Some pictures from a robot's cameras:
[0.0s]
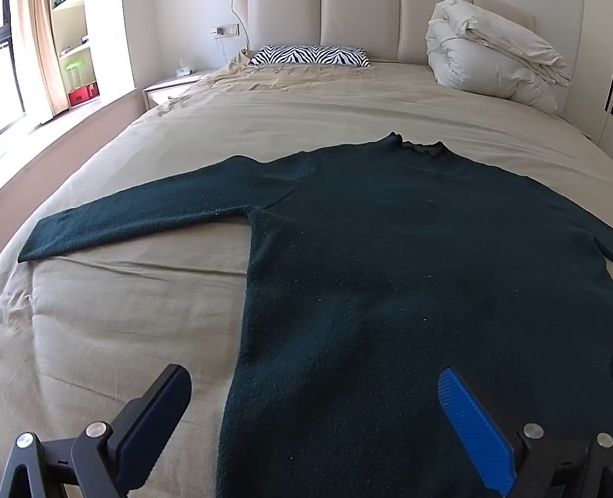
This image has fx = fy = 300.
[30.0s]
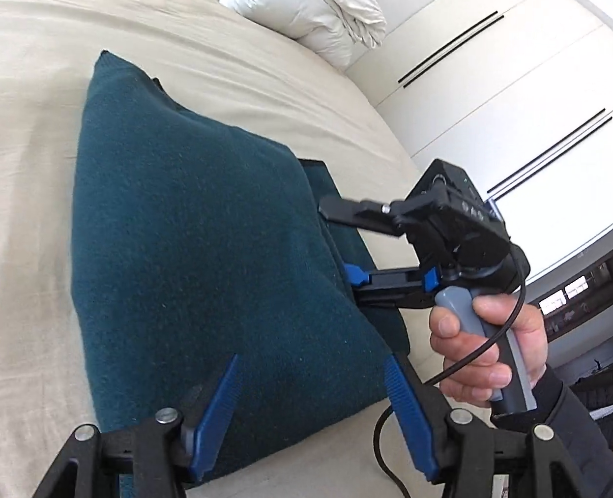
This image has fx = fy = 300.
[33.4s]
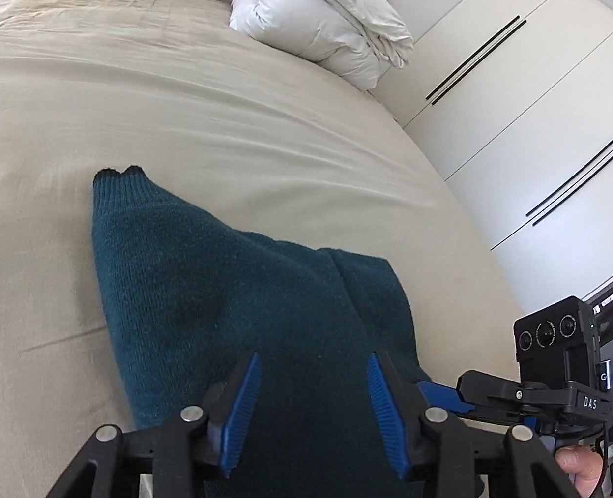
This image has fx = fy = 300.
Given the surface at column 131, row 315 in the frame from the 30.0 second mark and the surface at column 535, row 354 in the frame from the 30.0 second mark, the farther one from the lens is the surface at column 535, row 354 in the frame from the 30.0 second mark.
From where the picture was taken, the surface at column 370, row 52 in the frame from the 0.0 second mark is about 149 centimetres away.
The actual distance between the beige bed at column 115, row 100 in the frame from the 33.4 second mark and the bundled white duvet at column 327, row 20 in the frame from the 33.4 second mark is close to 82 centimetres.
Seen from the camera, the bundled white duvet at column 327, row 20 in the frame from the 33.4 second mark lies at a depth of 78 centimetres.
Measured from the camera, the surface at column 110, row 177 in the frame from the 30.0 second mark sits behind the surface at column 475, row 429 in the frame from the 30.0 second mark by 8 centimetres.
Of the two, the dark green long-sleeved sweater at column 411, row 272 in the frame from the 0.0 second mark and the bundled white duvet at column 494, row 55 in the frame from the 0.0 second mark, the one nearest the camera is the dark green long-sleeved sweater.
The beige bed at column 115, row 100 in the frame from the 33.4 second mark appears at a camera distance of 27 centimetres.
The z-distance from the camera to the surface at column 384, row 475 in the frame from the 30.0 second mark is 20 centimetres.
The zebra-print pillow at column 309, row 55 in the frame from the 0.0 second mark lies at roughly 132 centimetres from the camera.
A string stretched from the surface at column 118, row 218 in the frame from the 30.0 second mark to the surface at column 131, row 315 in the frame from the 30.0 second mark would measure 5 centimetres.
